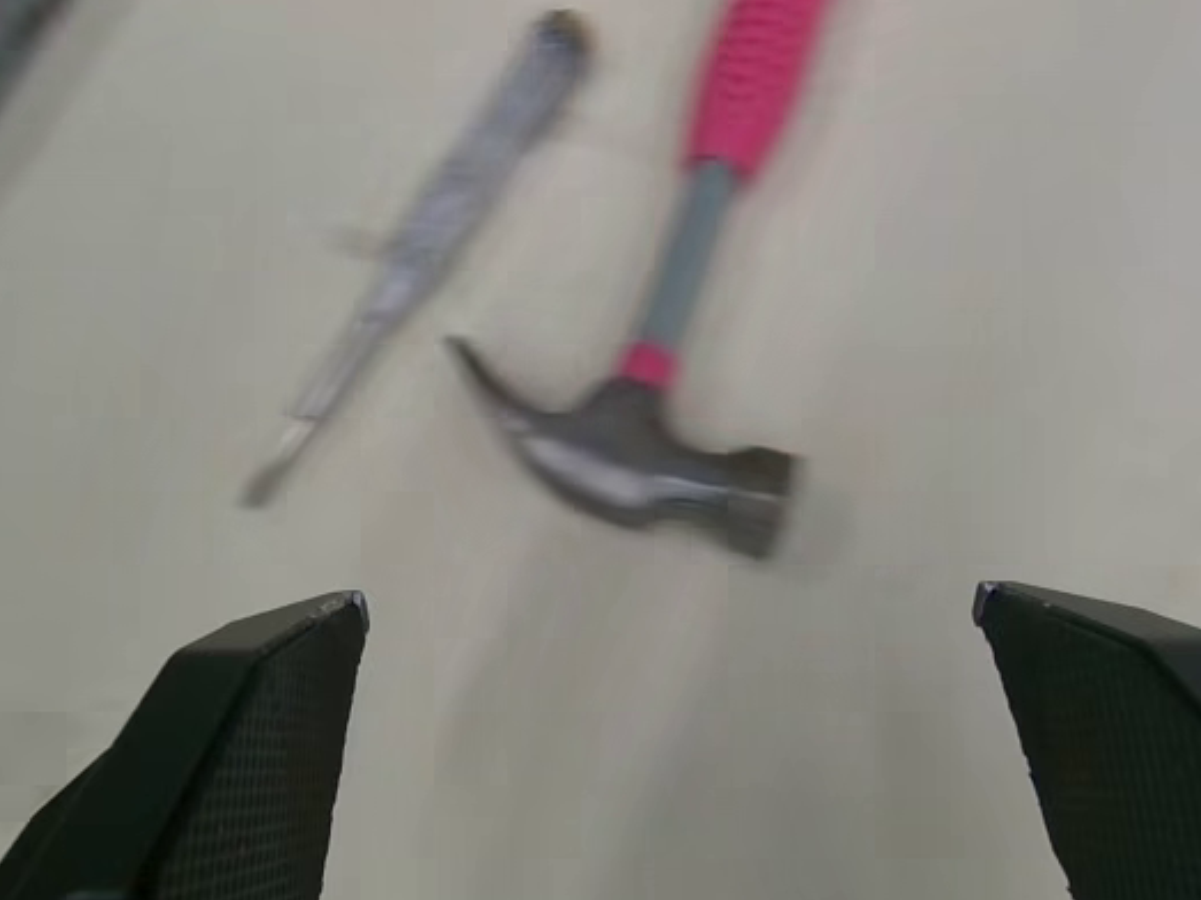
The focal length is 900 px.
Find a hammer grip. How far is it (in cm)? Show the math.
Location: (756, 63)
Edge pixels: (711, 52), (800, 84)
Apparent size = √((800 − 711)² + (84 − 52)²) = 95 px
Physical size ≈ 2.1 cm
Depth = focal length × physical size ÷ apparent size = 900 × 2.1 ÷ 95 = 19.9 cm
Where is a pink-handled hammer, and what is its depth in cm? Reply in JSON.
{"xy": [609, 453], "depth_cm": 18.6}
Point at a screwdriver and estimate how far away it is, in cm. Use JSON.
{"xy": [552, 58], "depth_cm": 22.5}
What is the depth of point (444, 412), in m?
0.202
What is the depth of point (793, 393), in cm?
18.7
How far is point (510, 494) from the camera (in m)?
0.193
